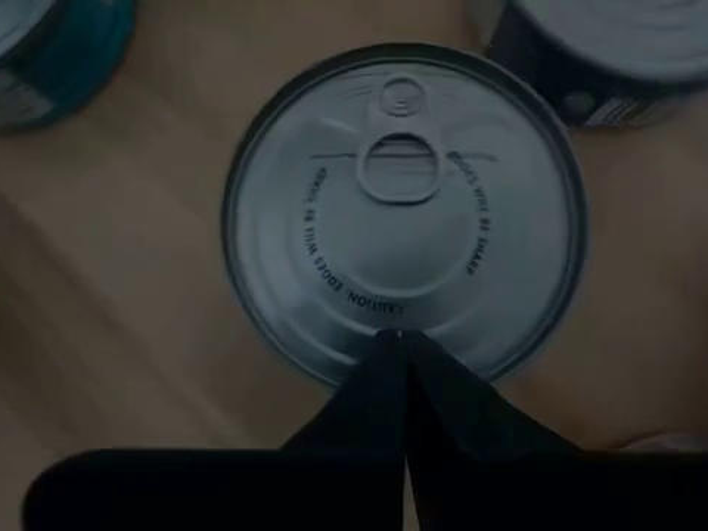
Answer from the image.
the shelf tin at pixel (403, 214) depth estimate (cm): 11.1
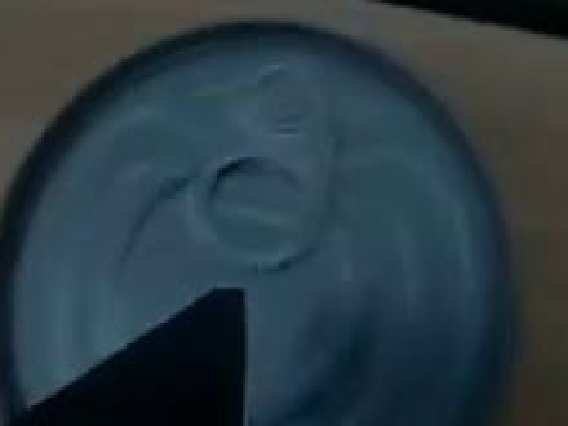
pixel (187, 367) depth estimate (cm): 8.1
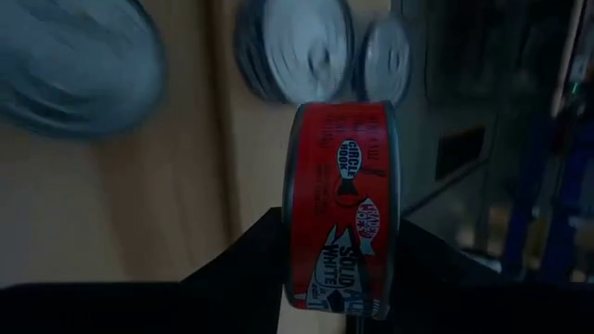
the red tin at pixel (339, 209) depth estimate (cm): 8.1
